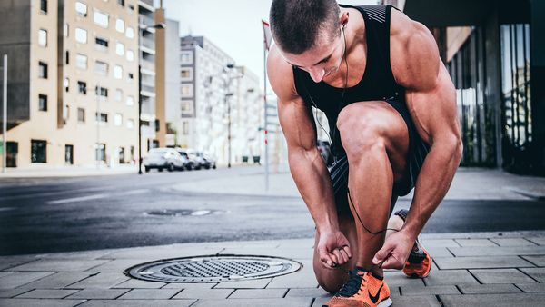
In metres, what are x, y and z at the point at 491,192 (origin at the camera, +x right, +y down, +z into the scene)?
(4.12, 0.73, 11.05)

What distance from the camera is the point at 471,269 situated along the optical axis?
10.8ft

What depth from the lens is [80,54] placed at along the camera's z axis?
2830 cm

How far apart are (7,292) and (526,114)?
1850 centimetres

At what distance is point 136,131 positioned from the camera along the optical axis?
47594 mm

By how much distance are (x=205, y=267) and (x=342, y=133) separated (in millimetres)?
1703

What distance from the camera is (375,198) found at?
7.33 feet

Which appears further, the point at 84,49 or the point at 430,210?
the point at 84,49

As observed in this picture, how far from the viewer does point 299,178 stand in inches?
99.9

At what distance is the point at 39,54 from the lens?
67.3ft

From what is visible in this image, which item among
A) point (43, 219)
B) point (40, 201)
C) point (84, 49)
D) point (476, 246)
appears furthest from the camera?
point (84, 49)

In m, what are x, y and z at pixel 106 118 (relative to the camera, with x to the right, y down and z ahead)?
(-12.89, -2.72, 45.75)

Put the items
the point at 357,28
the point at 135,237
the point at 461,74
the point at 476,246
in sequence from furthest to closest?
the point at 461,74
the point at 135,237
the point at 476,246
the point at 357,28

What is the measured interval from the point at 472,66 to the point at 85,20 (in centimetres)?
2121

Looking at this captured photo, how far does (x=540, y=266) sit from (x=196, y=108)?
243 ft

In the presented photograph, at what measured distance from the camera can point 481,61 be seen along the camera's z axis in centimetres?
2522

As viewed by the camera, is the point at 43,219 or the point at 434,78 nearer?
the point at 434,78

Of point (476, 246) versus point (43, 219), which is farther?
point (43, 219)

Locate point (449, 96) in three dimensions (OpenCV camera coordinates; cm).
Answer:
(69, -22, 230)

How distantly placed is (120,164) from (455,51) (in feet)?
81.1

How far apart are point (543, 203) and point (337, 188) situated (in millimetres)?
7272

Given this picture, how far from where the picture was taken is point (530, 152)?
17.3m

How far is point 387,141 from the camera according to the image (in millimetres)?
2273
